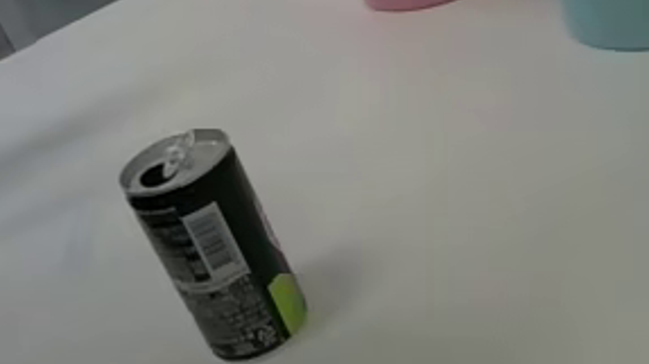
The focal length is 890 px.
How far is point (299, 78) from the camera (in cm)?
71.3
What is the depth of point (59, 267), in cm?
55.8
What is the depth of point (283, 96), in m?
0.690
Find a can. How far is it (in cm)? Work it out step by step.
Pixel: (213, 245)
Endpoints: (162, 138), (268, 351)
Span in pixels = √((268 - 162)² + (351 - 138)²) = 238 px
Actual span ≈ 11.2 cm
Distance from the camera = focal length · actual span / span in pixels = 890 · 11.2 / 238 = 41.9 cm
